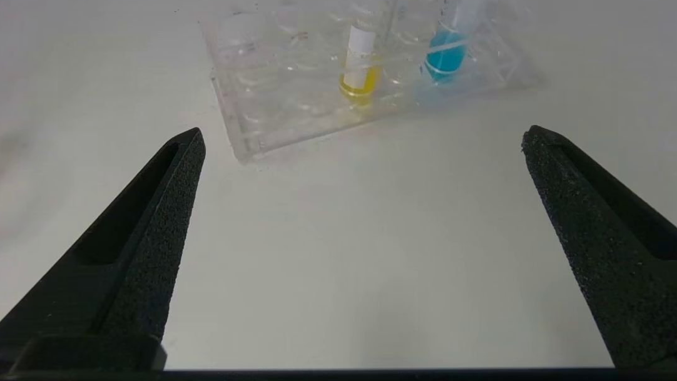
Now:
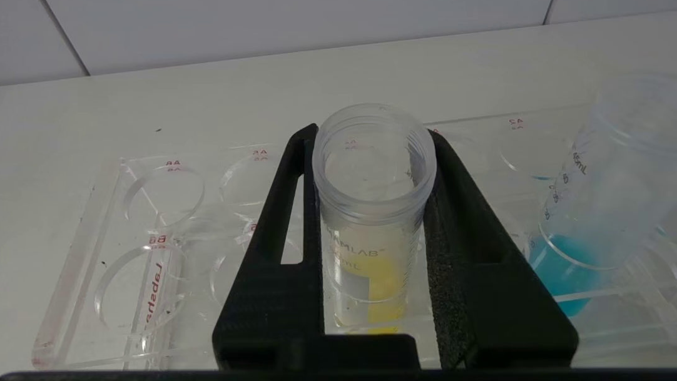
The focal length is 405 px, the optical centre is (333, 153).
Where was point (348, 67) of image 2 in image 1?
out of view
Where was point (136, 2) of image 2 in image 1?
out of view
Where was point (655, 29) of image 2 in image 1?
out of view
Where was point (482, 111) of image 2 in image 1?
out of view
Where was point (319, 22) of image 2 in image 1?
out of view
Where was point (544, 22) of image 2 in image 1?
out of view
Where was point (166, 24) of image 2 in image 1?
out of view
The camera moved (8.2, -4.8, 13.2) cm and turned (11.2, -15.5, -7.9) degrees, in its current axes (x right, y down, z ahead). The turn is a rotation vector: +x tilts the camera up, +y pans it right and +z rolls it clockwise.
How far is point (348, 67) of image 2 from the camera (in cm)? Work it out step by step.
Same point in image 1: out of view, so can't triangulate
Depth by eye ≈ 32.7 cm
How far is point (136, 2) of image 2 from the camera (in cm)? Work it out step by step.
Same point in image 1: out of view, so can't triangulate
Depth by eye ≈ 30.3 cm
